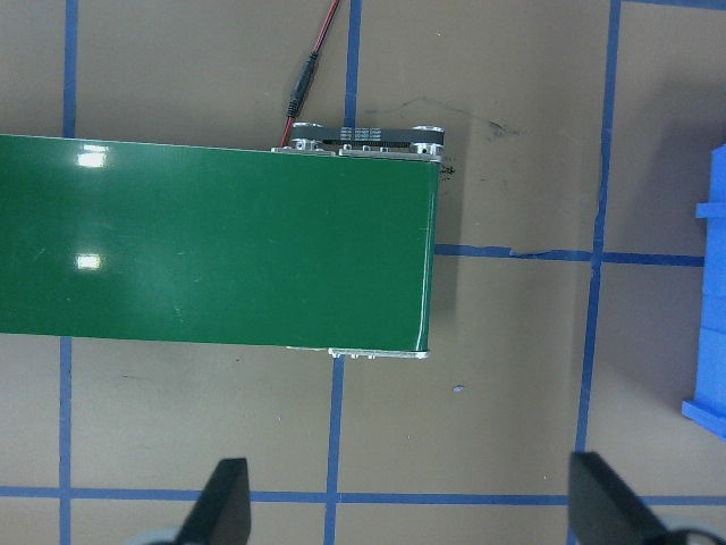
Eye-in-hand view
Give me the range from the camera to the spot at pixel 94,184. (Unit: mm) 392
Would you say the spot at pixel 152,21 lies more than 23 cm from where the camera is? yes
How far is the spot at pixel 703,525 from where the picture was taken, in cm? 52.6
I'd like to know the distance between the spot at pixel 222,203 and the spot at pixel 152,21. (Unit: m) 0.188
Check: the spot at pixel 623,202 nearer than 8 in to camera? no
